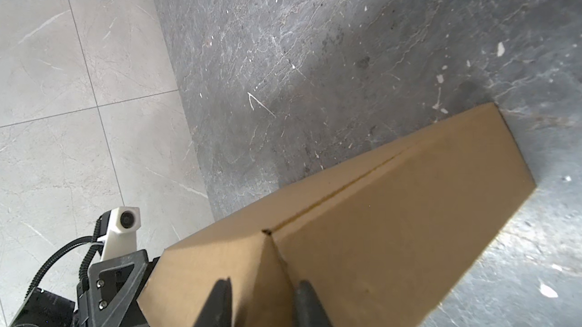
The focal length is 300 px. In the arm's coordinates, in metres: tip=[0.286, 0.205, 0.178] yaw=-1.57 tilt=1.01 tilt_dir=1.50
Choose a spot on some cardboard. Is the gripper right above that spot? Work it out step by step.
Cardboard: pixel (385, 226)
Where the gripper would land: (506, 149)
Gap right in the image ≈ 0.007 m (as if seen from straight overhead; perspective puts the point's pixel left of the landing spot)
Gap up in the image ≈ 0.007 m (as if seen from straight overhead; perspective puts the point's pixel below the landing spot)
Image right, in the arm's axes = (cos(yaw), sin(yaw)) = (cos(-1.57), sin(-1.57)) = (0.001, -1.000)
Image up, in the arm's axes = (-sin(yaw), cos(yaw)) = (1.000, 0.001)
Move = gap right × image right + gap up × image up = 0.007 × (0.001, -1.000) + 0.007 × (1.000, 0.001) = (0.007, -0.007) m
Target = tip + move = (0.286, 0.205) + (0.007, -0.007) = (0.293, 0.198) m
Distance to move = √(0.007² + (-0.007)²) = 0.010 m
Lined up (within 0.02 m)? 0.010 < 0.02, so yes
